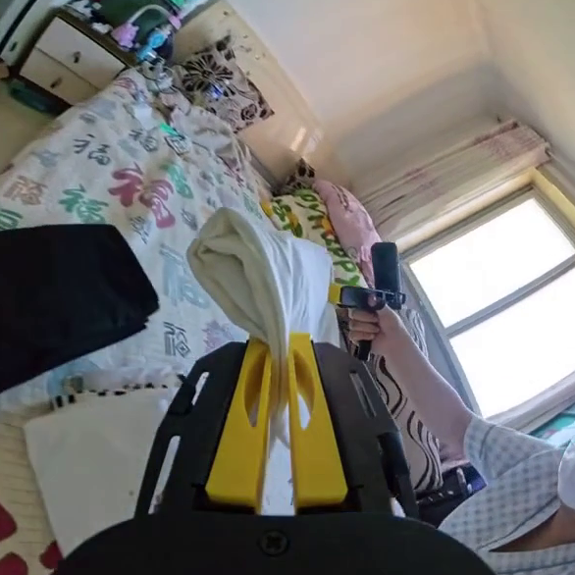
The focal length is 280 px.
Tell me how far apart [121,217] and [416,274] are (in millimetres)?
2071

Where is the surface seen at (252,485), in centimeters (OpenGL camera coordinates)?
(-0.9, -4.9, -5.7)

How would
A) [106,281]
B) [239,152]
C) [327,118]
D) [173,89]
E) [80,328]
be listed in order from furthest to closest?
[327,118]
[239,152]
[173,89]
[106,281]
[80,328]

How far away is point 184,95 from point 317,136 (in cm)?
109.6

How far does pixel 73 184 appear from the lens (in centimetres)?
41.7

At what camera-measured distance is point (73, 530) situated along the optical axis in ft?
0.457

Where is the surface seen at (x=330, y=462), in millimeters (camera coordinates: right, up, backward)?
(12, -46, -63)

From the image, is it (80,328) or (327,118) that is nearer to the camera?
(80,328)

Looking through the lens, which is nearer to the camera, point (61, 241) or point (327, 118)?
point (61, 241)

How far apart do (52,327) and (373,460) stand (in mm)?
345

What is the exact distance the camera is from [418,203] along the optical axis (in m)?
1.942

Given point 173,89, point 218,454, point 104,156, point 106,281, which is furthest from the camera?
point 173,89

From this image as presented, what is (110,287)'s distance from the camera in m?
0.341

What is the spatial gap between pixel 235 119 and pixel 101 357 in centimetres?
159.7

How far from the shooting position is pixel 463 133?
1.941 meters

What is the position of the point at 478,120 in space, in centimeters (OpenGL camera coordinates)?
(169.4, 156.5, -190.8)

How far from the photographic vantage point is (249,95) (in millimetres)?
1418

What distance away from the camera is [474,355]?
62.45 inches

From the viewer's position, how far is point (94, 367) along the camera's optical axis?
28.9cm

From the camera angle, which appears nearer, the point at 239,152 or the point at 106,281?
the point at 106,281

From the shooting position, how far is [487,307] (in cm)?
163.6

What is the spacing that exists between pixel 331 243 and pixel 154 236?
119.0 centimetres

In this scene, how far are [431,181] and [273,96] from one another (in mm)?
1317
